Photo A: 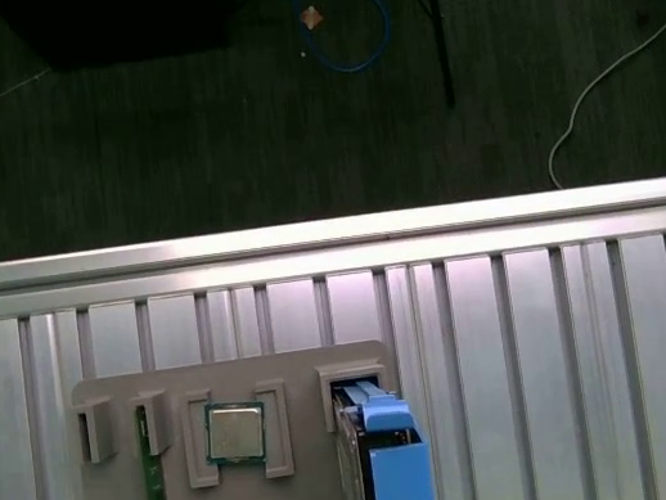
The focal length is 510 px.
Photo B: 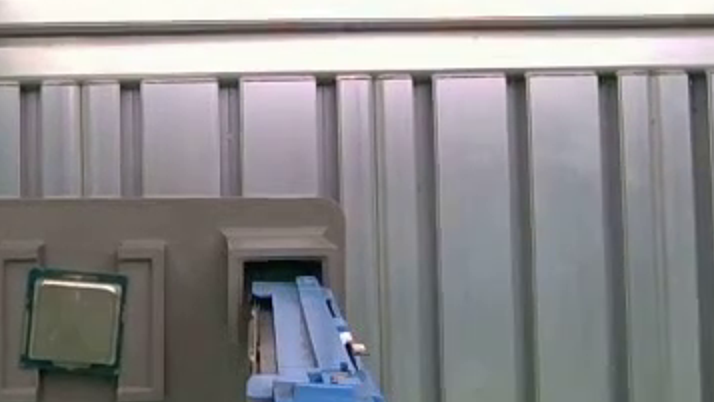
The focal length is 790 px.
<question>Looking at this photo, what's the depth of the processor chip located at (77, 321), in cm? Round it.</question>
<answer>29</answer>
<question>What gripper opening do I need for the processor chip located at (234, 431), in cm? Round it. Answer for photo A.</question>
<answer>3</answer>
